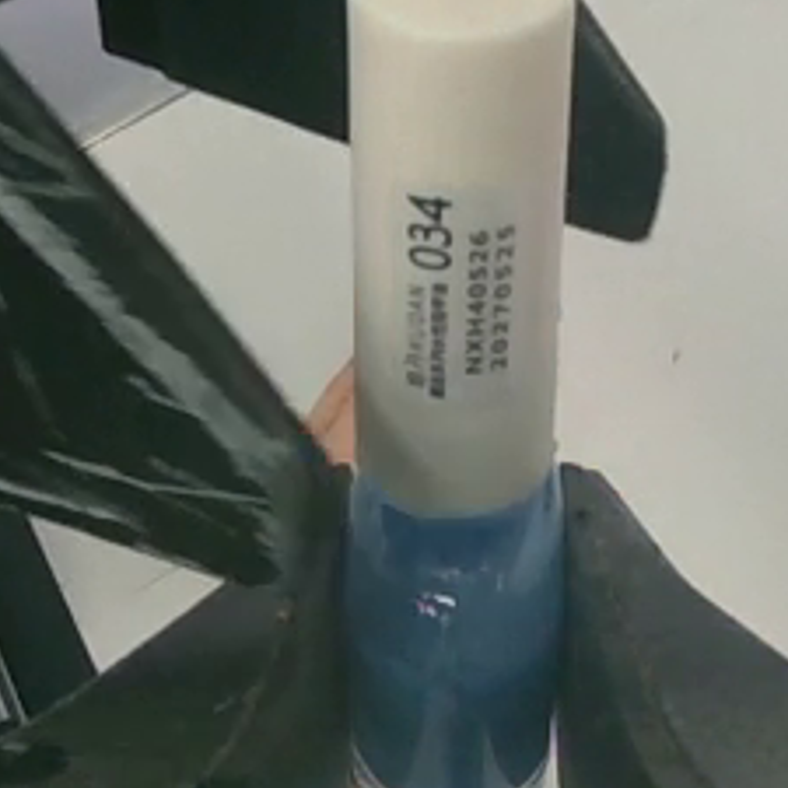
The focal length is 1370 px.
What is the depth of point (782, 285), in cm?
58.9
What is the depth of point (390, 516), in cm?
11.3
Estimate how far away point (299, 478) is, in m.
0.098
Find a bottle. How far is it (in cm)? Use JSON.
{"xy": [460, 15], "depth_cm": 8.8}
